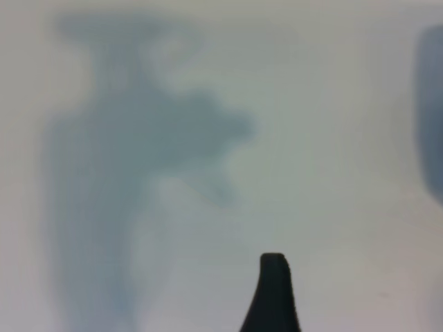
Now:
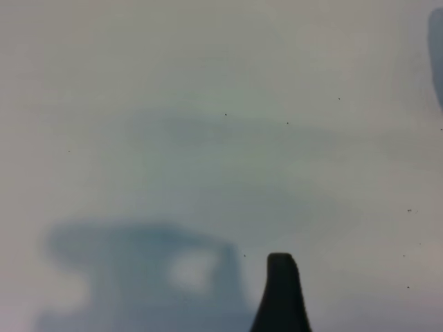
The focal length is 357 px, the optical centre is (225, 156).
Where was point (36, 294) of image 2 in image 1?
out of view
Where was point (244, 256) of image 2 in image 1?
out of view
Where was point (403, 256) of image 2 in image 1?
out of view
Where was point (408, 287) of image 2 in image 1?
out of view
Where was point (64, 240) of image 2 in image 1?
out of view
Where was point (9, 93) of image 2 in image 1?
out of view
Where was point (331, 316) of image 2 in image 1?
out of view
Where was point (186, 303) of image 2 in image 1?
out of view
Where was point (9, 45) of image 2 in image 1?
out of view
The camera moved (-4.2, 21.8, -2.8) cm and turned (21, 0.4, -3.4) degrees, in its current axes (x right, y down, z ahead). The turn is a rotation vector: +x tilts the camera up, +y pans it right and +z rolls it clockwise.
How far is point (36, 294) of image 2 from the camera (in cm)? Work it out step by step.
Match in image 1: out of view, so can't triangulate
Depth ≈ 27.2 cm
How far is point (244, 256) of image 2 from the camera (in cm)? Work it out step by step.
Match in image 1: out of view, so can't triangulate
Depth ≈ 29.3 cm
